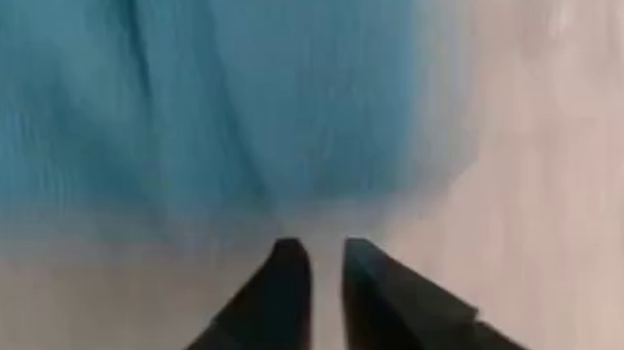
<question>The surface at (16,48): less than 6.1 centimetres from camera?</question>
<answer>Nope.</answer>
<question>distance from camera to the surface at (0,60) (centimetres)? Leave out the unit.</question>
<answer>10.4</answer>
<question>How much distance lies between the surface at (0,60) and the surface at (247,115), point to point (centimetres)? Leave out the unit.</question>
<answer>4.5</answer>
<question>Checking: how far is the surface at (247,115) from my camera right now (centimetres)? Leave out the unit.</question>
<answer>11.9</answer>
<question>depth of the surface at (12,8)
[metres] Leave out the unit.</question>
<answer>0.104</answer>
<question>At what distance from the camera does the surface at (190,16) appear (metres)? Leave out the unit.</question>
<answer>0.116</answer>
